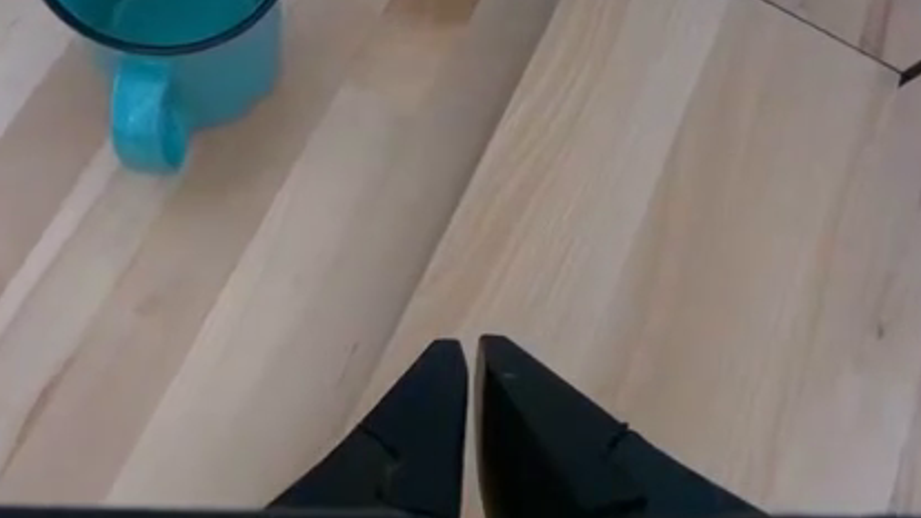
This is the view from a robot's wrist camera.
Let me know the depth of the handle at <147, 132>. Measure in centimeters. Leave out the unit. 31.8
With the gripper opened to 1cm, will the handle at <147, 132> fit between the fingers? No.
